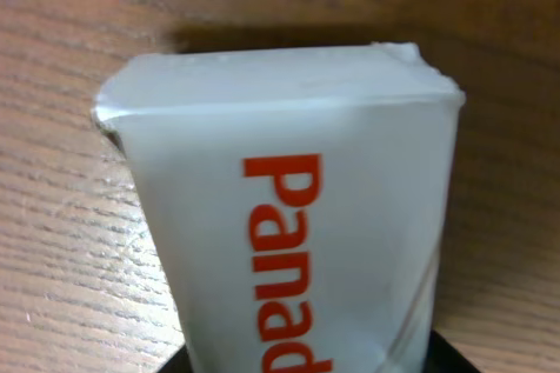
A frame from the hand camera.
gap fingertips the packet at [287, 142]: 6.2 cm
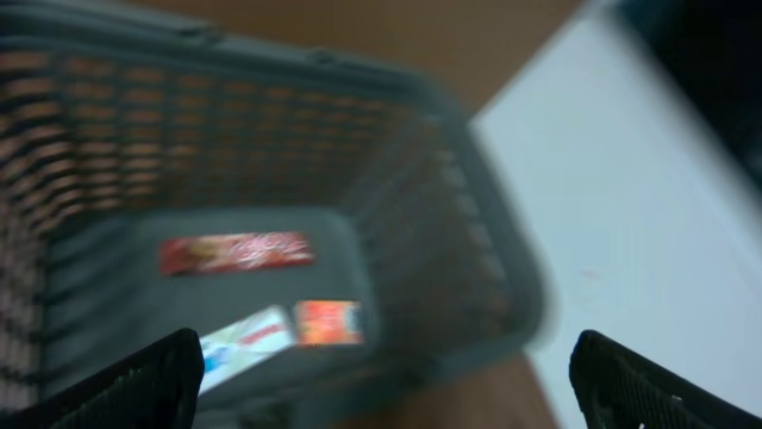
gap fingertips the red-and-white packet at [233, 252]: 40.8 cm
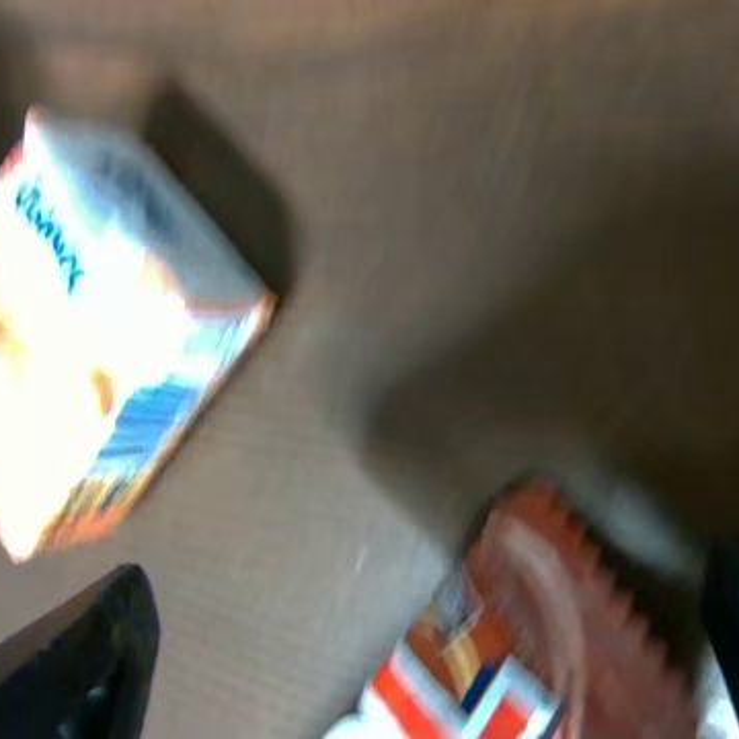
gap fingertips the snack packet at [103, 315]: 6.8 cm
